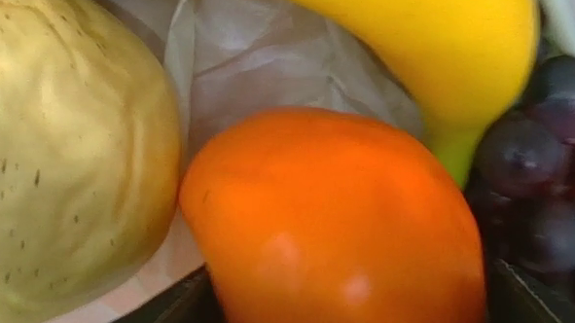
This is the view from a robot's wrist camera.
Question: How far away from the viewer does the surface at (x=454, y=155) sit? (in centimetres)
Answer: 14.7 centimetres

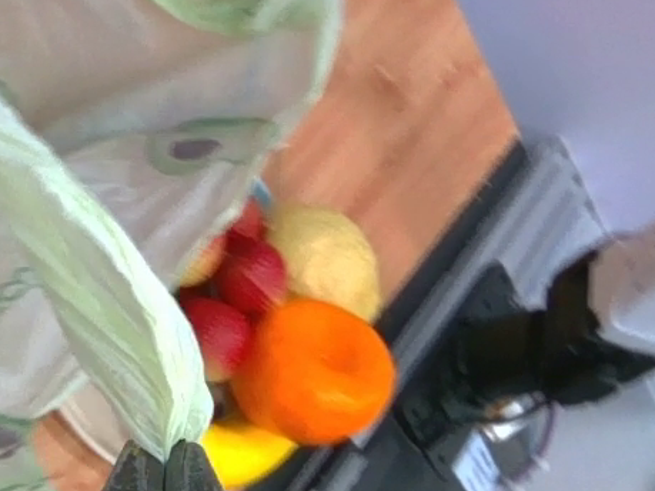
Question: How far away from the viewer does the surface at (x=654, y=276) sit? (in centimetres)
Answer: 55.8 centimetres

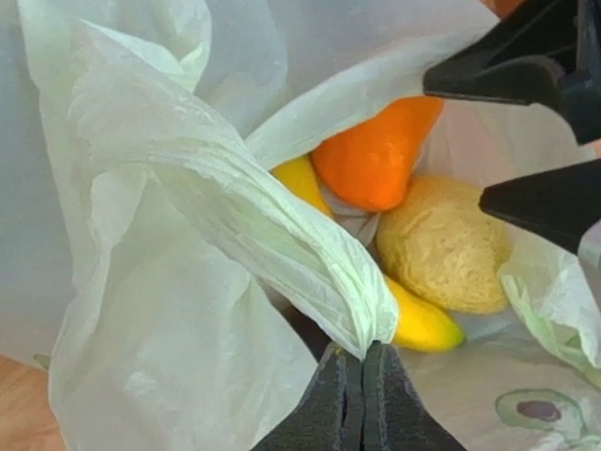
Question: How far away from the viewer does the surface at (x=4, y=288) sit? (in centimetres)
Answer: 29.1 centimetres

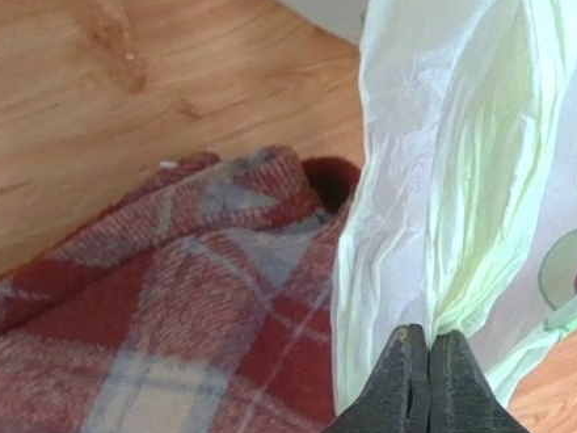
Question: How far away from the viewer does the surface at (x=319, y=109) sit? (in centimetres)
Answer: 32.9 centimetres

